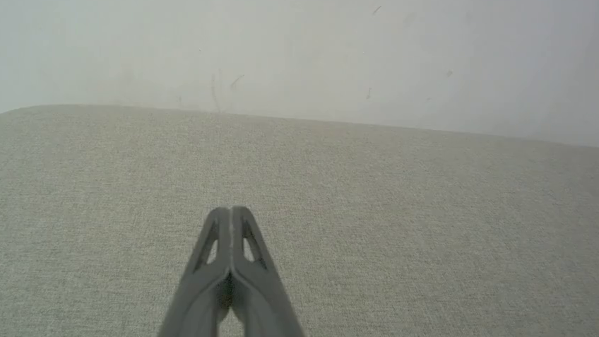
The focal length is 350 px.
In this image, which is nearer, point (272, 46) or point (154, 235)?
point (154, 235)

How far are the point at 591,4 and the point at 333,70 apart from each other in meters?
0.42

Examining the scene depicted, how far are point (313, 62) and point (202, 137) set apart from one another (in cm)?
28.1

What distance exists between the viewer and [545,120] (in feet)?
2.36

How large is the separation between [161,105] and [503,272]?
1.763 feet

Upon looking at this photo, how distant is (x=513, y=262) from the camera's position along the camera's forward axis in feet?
0.89

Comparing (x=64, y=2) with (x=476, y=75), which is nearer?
(x=64, y=2)

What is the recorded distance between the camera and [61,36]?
1.626ft

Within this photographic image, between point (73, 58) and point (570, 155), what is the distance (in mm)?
705

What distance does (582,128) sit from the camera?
2.441 feet

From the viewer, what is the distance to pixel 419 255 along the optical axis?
26.2 cm

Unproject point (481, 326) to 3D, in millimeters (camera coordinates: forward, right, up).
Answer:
(222, 106, -94)

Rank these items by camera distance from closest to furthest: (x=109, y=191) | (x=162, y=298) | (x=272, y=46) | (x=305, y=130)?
(x=162, y=298) < (x=109, y=191) < (x=305, y=130) < (x=272, y=46)

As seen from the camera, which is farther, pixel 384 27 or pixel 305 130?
pixel 384 27

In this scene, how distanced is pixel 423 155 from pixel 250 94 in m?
0.32

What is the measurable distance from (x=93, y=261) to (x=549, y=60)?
2.458ft

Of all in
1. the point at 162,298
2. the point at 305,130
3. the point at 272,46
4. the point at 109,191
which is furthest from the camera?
the point at 272,46

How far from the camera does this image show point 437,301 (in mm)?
232

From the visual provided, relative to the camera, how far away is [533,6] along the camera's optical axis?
588mm

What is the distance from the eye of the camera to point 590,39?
2.093 feet

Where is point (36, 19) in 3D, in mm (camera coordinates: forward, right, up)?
(475, -407, 234)

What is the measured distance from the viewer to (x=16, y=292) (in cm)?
18.0

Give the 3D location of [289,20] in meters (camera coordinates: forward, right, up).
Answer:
(0.540, -0.017, 0.228)
